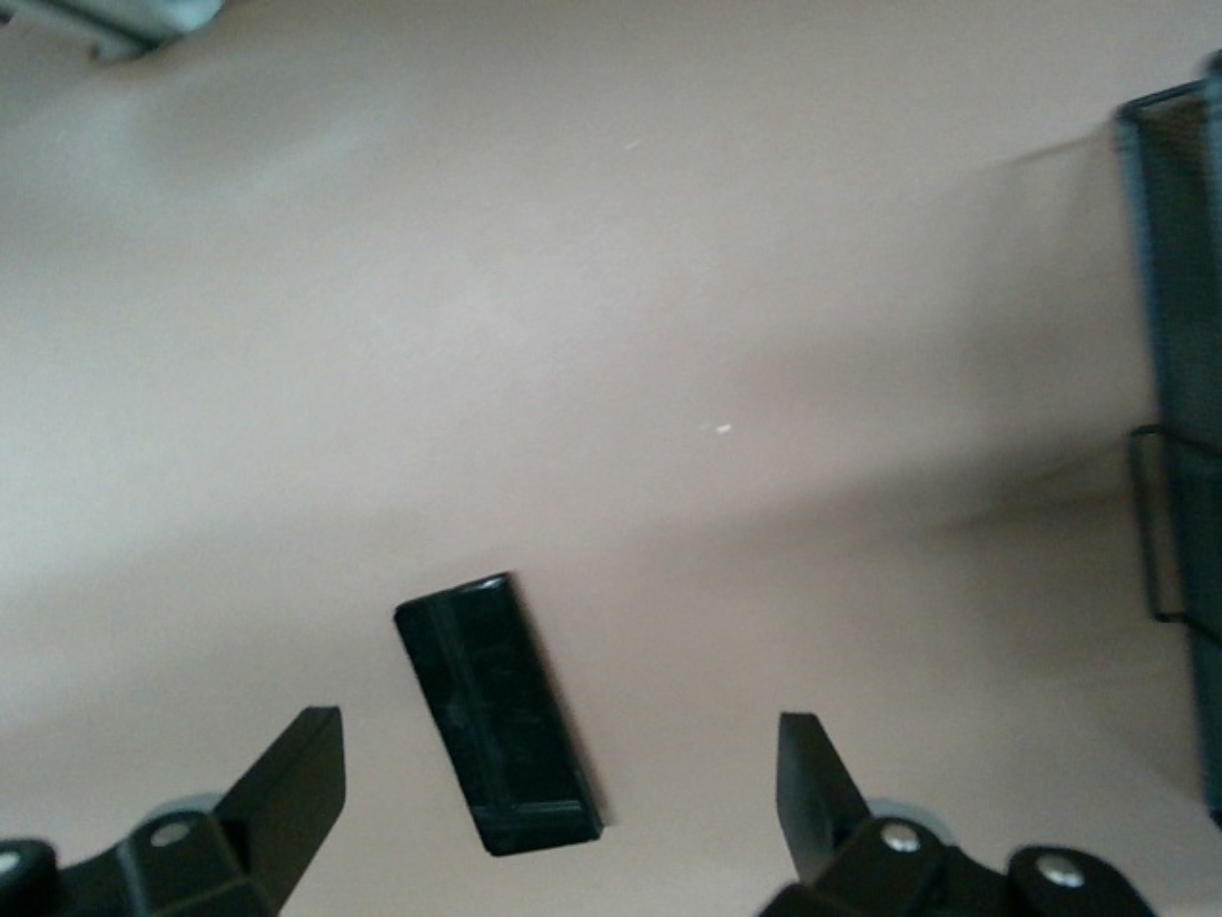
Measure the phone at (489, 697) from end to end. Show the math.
True size ≈ 16.1 cm
Endpoints: (450, 592), (547, 849)
Size in pixels = sqrt((547 - 450)^2 + (849 - 592)^2) = 275 px
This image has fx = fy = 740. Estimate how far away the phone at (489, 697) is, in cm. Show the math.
Depth = focal length * true size / size in pixels = 740 * 16.1 / 275 = 43.3 cm
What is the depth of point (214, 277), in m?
0.39
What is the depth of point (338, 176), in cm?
36.8
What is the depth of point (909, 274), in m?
0.33
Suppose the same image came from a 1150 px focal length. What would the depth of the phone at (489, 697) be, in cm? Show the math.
Depth = focal length * true size / size in pixels = 1150 * 16.1 / 275 = 67.3 cm
